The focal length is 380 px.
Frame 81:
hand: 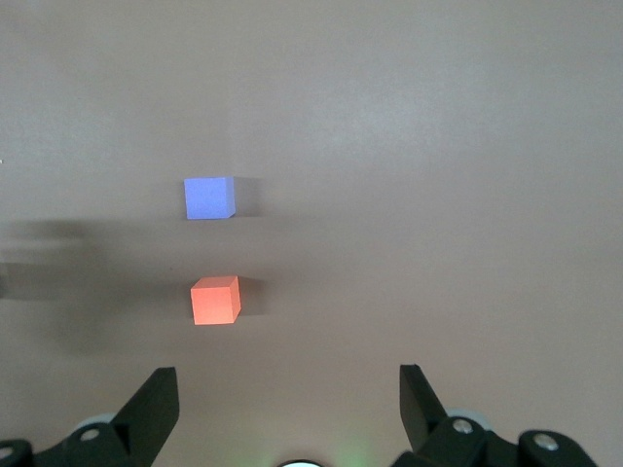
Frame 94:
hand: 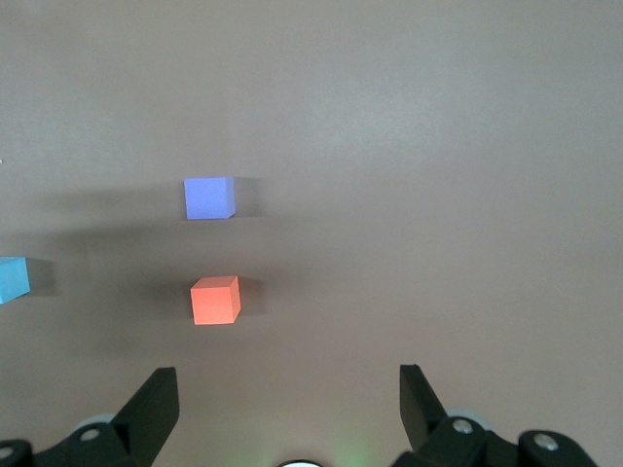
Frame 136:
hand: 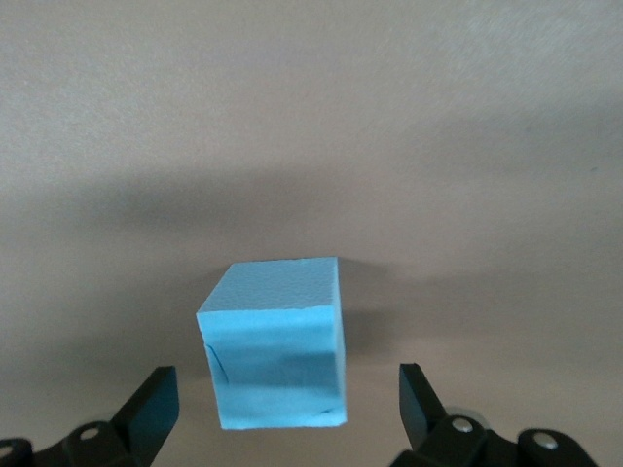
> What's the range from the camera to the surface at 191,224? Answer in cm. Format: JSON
{"answer_cm": 20.5}
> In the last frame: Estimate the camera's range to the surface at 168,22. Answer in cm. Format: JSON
{"answer_cm": 17.5}
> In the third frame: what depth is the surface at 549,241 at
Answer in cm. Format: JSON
{"answer_cm": 19.4}
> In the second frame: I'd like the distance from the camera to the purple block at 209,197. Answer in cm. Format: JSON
{"answer_cm": 55.2}
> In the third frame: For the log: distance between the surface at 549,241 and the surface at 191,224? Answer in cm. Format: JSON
{"answer_cm": 18.9}
